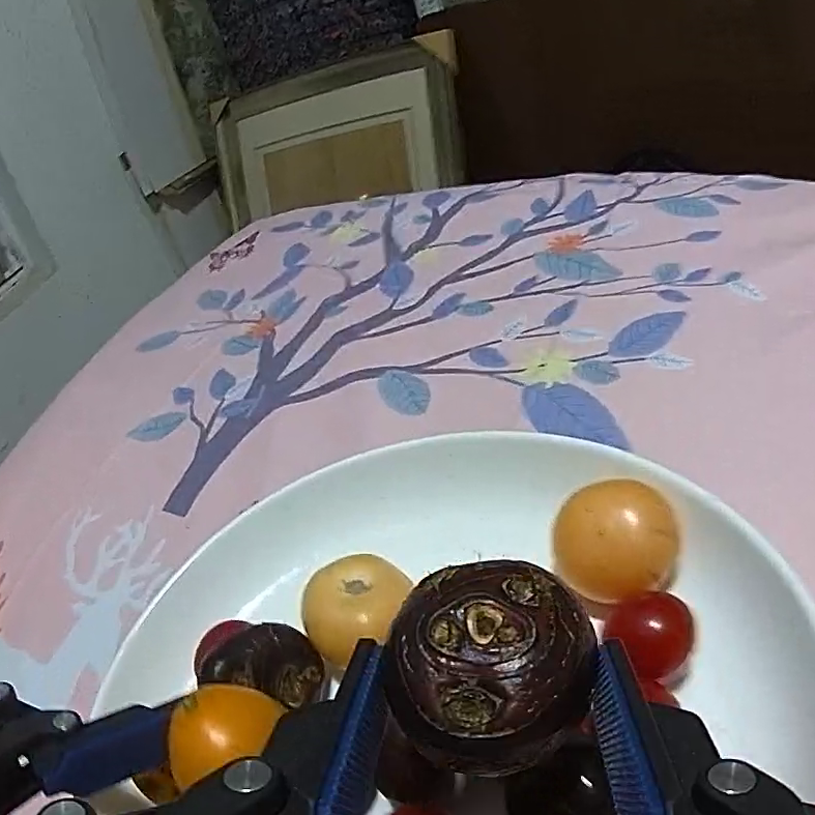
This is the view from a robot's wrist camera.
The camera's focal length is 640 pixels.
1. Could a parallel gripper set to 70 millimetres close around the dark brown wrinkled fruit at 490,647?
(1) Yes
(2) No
1
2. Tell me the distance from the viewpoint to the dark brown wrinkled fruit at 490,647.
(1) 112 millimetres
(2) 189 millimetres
1
